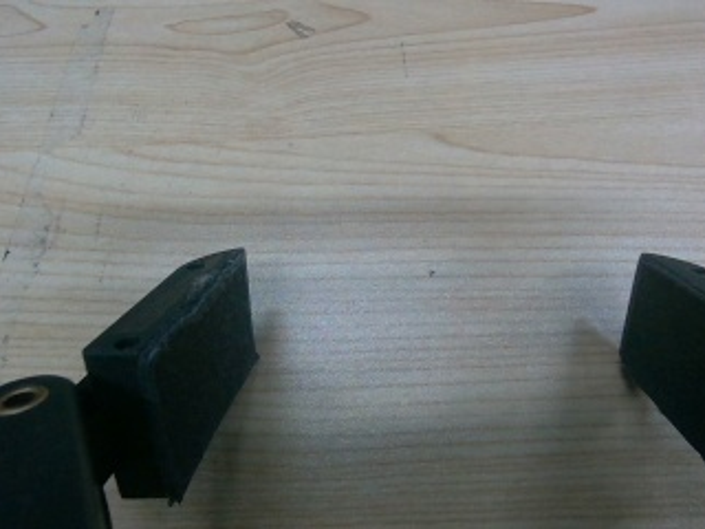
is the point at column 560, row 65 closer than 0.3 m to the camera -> yep
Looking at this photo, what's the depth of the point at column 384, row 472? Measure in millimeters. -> 97
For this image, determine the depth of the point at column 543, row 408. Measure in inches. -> 3.9
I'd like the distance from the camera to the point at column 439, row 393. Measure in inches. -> 4.0
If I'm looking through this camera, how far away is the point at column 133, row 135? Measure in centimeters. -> 13.9
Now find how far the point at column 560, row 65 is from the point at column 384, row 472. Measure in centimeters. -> 12.0
